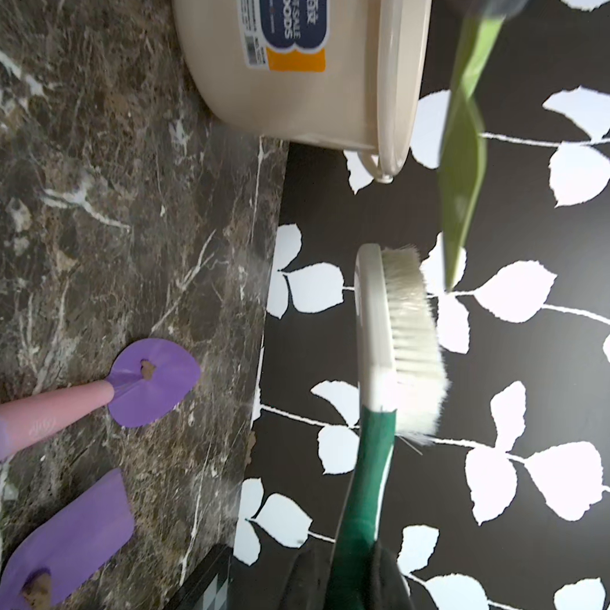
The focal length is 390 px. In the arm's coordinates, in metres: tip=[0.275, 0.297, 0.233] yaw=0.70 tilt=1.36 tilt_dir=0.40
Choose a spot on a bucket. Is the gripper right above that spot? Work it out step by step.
Bucket: at (302, 55)
Where the gripper would land: (340, 561)
Offset right in the picture ~ 0.274 m (as if seen from straight overhead; perspective puts the point's pixel left of the landing spot)
Offset up in the picture ~ 0.050 m
Picture right, in the arm's axes = (cos(yaw), sin(yaw)) = (cos(0.70), sin(0.70)) = (0.765, 0.644)
Picture up, in the arm's axes = (-sin(yaw), cos(yaw)) = (-0.644, 0.765)
Move = offset right * picture right + offset up * picture up = 0.274 * (0.765, 0.644) + 0.050 * (-0.644, 0.765) = (0.177, 0.215) m
New position = tip + move = (0.275, 0.297) + (0.177, 0.215) = (0.452, 0.512) m
Distance to move = sqrt(0.177**2 + 0.215**2) = 0.278 m
Lined up (within 0.02 m)? 0.278 >= 0.02, so no
